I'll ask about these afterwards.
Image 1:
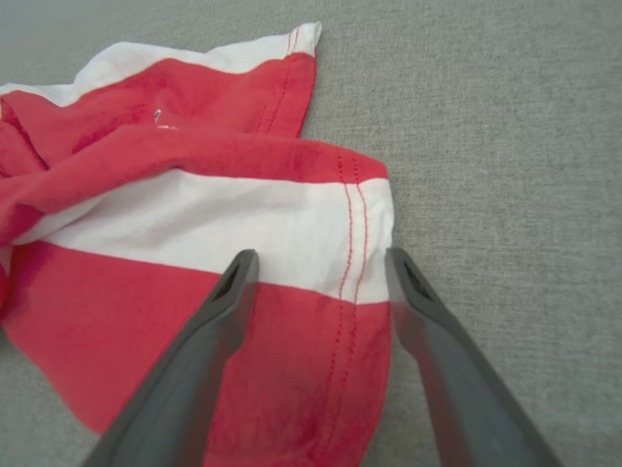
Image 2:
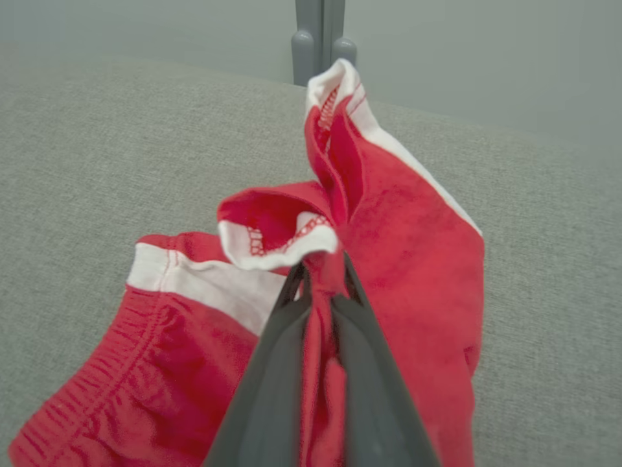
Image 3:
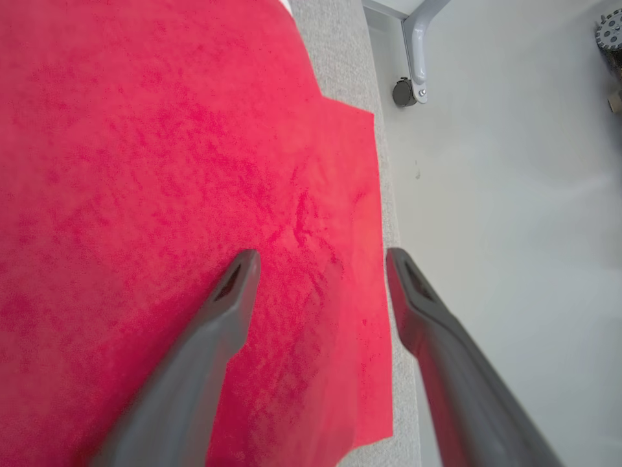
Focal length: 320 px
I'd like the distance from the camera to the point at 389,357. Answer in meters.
~0.162 meters

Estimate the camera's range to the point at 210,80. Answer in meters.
~0.113 meters

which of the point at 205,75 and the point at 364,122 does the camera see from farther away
the point at 364,122

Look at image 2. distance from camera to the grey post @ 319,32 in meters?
~0.507 meters

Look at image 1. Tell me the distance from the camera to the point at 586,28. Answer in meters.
~0.135 meters

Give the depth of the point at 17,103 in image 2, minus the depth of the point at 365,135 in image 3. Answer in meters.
0.086 meters

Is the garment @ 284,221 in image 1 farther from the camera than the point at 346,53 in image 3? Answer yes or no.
no

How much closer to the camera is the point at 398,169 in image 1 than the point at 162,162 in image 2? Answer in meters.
0.095 meters

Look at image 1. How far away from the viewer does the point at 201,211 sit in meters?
~0.121 meters

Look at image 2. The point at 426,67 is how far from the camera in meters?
~0.502 meters

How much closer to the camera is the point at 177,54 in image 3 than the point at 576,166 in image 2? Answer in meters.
0.133 meters

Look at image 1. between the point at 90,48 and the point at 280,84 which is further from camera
the point at 90,48

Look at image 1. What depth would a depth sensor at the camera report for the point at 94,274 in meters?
~0.130 meters

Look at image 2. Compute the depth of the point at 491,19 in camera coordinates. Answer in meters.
~0.418 meters

